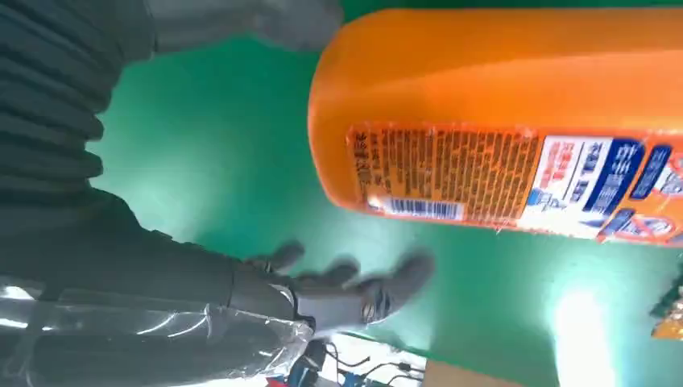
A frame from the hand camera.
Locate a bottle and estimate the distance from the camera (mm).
(515, 122), 108 mm
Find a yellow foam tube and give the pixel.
Not visible
